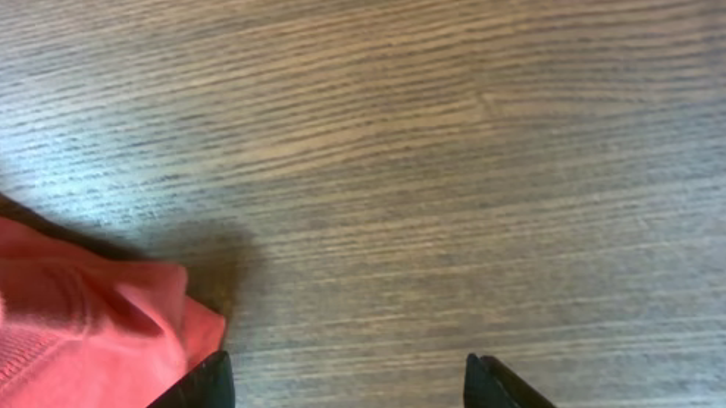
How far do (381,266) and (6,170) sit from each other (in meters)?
0.14

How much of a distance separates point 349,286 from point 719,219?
12.1 cm

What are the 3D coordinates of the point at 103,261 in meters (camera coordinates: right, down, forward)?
(-0.090, 0.020, 0.165)

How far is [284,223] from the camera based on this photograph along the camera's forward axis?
0.16 meters

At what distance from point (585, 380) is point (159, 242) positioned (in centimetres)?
15.1

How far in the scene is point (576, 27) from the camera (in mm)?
154

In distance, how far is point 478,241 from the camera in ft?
0.52

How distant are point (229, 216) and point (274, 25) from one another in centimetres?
6.7

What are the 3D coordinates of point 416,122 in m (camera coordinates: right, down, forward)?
(0.018, -0.027, 0.159)

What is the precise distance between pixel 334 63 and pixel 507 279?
3.63 inches

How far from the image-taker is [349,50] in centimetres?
16.0

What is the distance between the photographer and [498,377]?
0.260 ft

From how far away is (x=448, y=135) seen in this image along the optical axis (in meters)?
0.16

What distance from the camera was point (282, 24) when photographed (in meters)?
0.16

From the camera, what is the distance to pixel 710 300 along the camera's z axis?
0.15 m

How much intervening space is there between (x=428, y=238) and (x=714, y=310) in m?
0.09

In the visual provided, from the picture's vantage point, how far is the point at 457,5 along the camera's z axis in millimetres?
157

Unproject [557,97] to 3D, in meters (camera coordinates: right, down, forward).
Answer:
(0.063, -0.035, 0.155)
